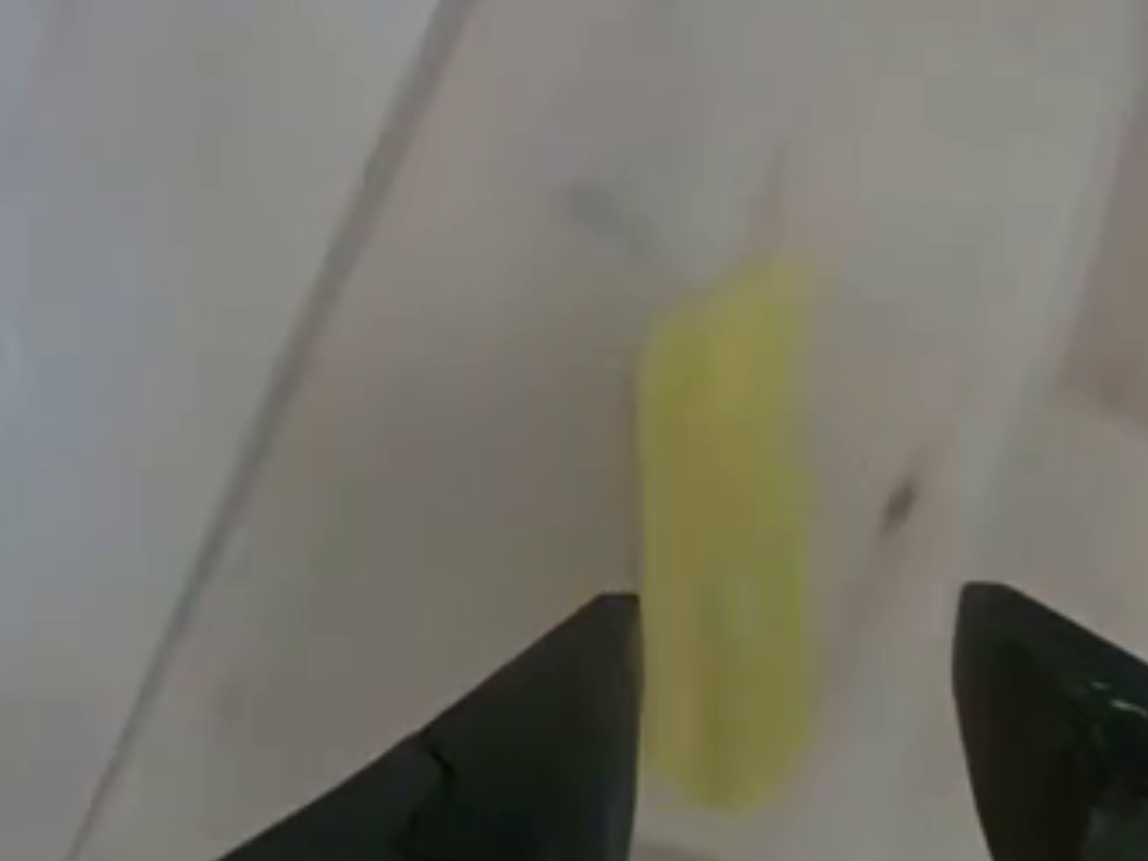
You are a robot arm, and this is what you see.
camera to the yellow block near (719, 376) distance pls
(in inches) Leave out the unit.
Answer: 5.7
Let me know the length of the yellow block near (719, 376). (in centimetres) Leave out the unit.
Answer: 6.6
